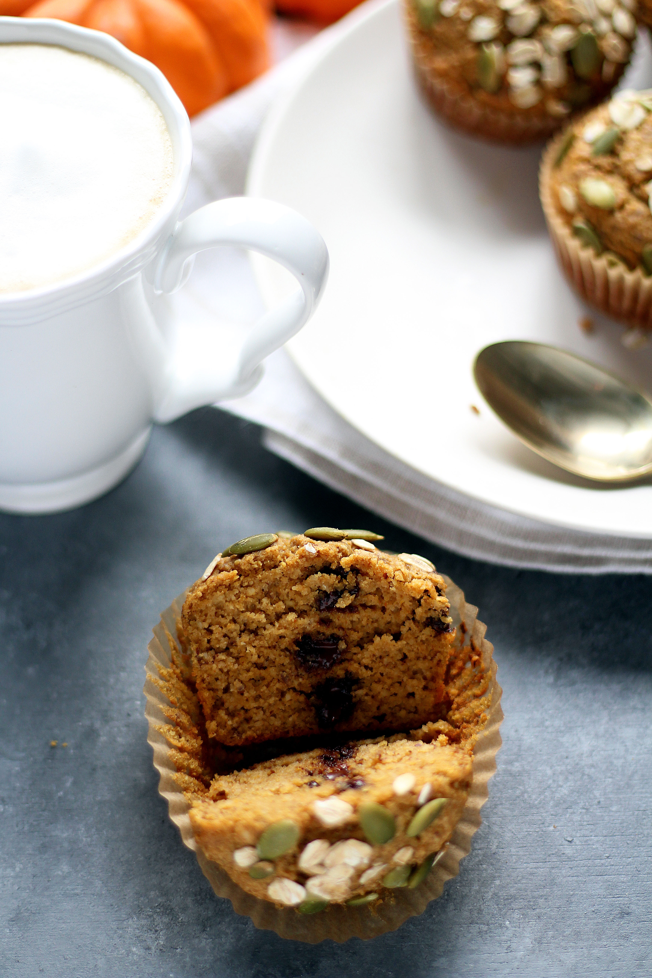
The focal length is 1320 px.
Operator: For my lab report, what is the width of the brown paper muffin liner seen at [194, 780]? In millimeters, please.
Robot: 83mm
Operator: How about the mug handle, does it exceed 20mm across? Reply YES or NO.
Robot: YES
Operator: What would a ruler say the mug handle is, lengthwise? In millimeters, please.
Robot: 60mm
Operator: Which is the more faraway one, the mug handle or the seed-topped muffin seen at [334, 820]?
Robot: the mug handle
Operator: how far apart the mug handle seen at [274, 324] and the seed-topped muffin seen at [334, 820]
In millimeters, please.
Robot: 133mm
Operator: Estimate the camera's range to the brown paper muffin liner seen at [194, 780]. In millimeters, please.
Robot: 324mm
Operator: What size is the seed-topped muffin seen at [334, 820] along its longest edge? In millimeters, please.
Robot: 62mm
